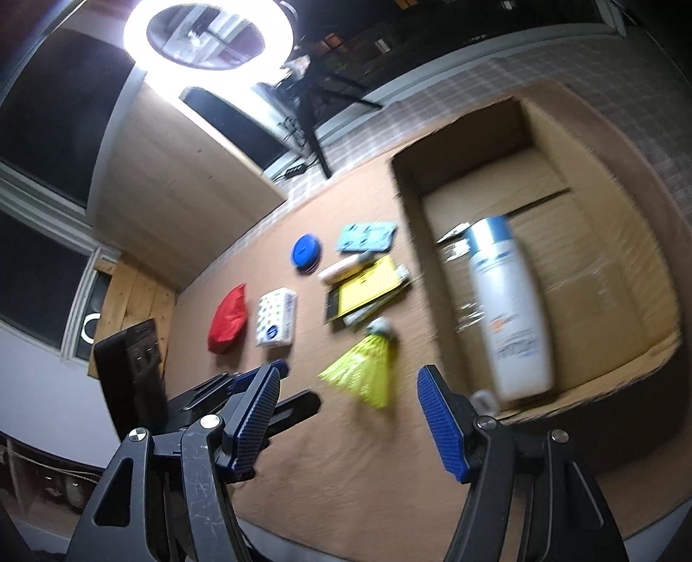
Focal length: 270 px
From where the picture was taken, the white bottle at 510,311 is about 16 cm away.
From the viewpoint of this photo, pixel 177,372 is 61 cm away.
From where the picture was taken, pixel 390,511 is about 19 cm away.
Of pixel 561,244 and pixel 350,394, the one nearer the lens is pixel 561,244.
